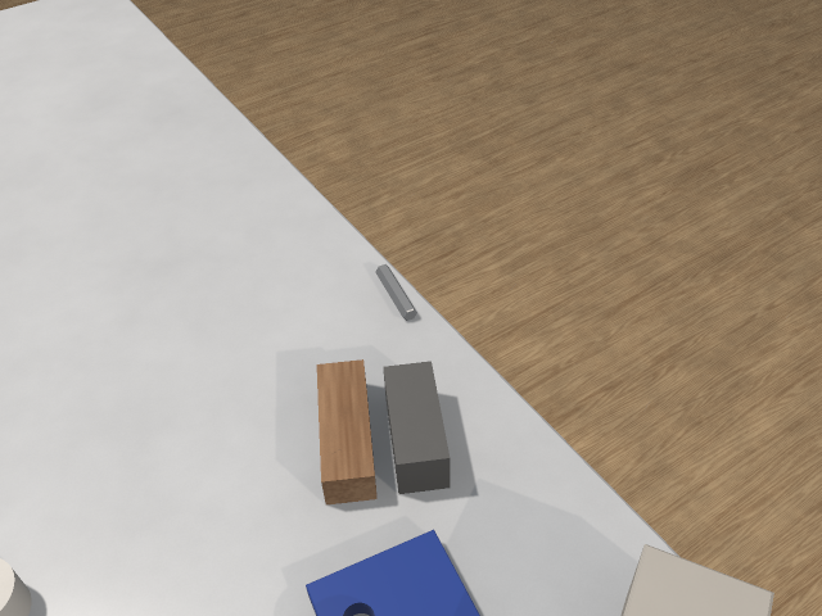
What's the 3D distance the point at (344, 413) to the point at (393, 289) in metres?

around 0.10 meters

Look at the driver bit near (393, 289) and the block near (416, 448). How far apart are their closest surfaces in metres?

around 0.05 meters

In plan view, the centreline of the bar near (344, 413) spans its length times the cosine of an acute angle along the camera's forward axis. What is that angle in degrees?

around 5 deg

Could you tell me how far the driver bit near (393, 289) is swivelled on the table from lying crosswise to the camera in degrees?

around 67 deg

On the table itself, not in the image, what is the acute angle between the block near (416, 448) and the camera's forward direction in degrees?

around 5 deg

